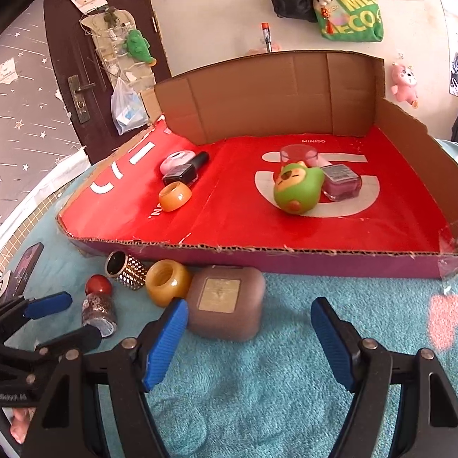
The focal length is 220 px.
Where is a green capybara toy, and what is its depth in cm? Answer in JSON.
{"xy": [297, 185], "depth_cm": 15.7}
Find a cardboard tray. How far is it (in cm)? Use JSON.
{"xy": [327, 94], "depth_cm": 24.1}
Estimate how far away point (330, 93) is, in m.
0.24
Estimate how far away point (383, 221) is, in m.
0.16
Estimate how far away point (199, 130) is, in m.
0.33
